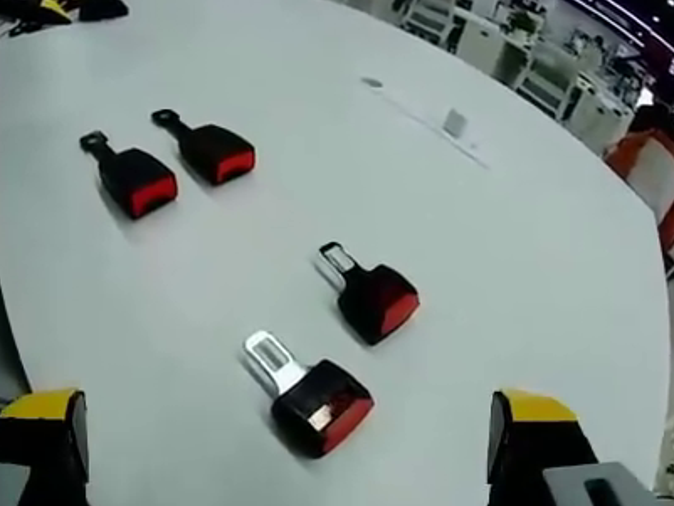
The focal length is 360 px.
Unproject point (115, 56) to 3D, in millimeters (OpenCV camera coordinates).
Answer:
(-390, -368, 488)

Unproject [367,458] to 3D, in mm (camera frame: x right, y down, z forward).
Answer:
(26, 136, 211)

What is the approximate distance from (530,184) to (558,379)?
0.398 metres

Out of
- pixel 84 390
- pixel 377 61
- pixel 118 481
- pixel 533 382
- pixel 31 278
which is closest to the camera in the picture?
pixel 118 481

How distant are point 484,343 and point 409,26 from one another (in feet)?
11.979

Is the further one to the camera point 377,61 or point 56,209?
point 377,61

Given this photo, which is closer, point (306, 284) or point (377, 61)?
point (306, 284)

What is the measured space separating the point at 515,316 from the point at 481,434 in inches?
5.61

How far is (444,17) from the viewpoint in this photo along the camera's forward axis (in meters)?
2.834

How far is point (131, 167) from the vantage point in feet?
0.902

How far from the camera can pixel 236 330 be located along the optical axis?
0.802ft

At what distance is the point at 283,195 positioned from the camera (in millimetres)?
354

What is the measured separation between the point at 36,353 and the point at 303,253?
234 millimetres

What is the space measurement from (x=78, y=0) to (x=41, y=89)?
0.492m

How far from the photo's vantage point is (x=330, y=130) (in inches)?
18.74

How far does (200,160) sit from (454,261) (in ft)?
0.921

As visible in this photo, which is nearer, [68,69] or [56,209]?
[56,209]

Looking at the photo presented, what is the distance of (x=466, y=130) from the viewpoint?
650mm

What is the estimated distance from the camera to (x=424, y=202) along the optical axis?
42.4 centimetres

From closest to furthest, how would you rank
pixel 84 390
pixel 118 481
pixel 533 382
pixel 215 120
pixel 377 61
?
pixel 118 481 → pixel 84 390 → pixel 533 382 → pixel 215 120 → pixel 377 61

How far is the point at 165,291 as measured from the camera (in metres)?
0.244

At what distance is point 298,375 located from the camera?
235mm

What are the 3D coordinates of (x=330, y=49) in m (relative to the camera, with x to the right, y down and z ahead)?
(0.002, -0.471, 0.737)
